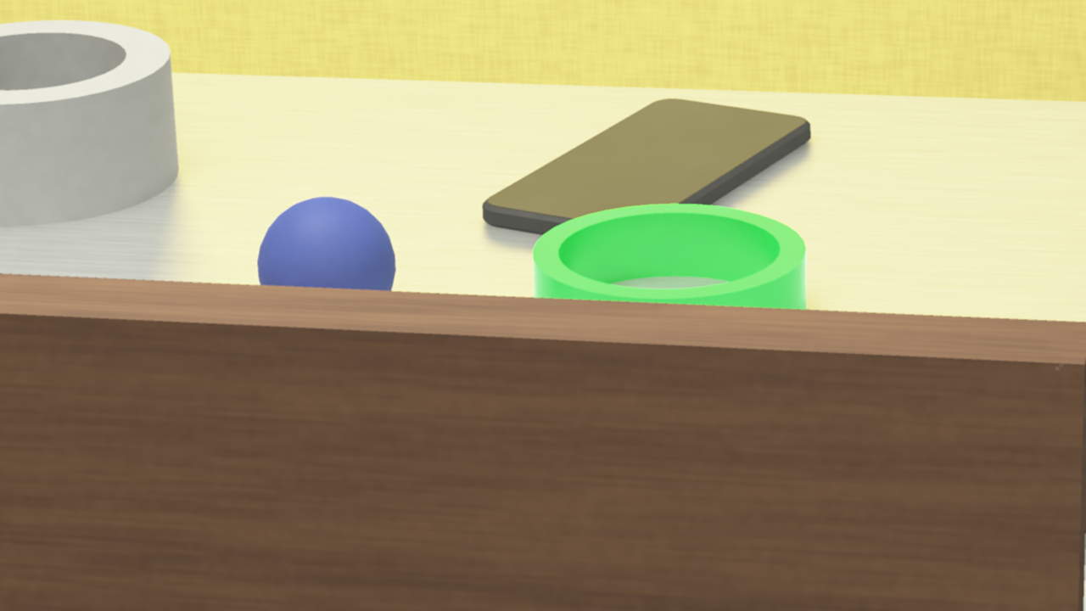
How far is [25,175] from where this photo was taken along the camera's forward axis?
4.226 ft

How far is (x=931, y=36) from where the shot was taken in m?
1.66

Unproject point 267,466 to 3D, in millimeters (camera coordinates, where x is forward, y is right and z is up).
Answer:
(630, -50, -29)

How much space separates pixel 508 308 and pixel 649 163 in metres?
0.69

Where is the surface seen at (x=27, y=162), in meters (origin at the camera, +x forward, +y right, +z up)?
(1.286, -0.192, 0.053)

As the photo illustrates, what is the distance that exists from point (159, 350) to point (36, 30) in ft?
2.50

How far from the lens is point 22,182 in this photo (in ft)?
4.23

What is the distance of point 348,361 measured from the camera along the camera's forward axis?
2.031ft

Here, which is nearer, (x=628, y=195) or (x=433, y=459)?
(x=433, y=459)

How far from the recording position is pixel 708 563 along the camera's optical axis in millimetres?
619

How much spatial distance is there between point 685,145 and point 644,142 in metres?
0.02

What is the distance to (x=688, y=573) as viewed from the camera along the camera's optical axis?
2.035 feet

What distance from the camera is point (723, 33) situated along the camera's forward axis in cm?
167.7

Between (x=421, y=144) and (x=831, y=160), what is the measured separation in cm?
16.4

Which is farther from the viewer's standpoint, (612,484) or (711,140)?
(711,140)

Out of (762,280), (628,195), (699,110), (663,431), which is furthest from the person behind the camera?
(699,110)

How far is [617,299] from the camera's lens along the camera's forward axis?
3.739 feet

